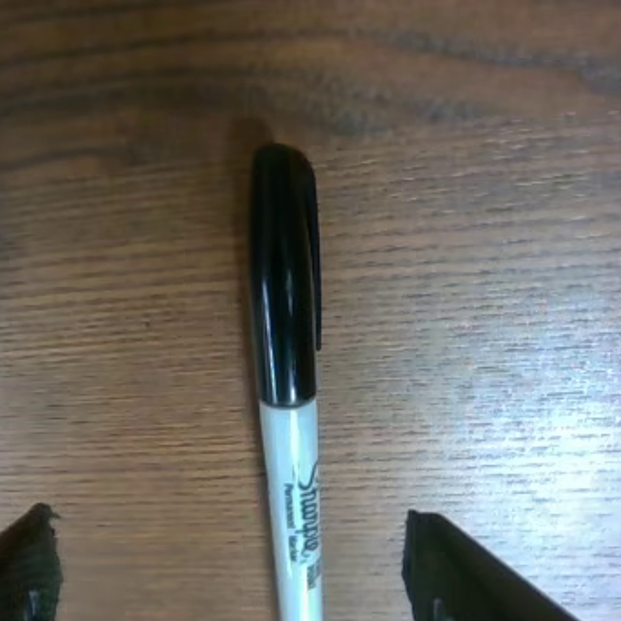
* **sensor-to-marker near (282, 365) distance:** 4.5 inches
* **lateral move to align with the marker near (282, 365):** Right 0.3 inches
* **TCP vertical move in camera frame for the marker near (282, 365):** Up
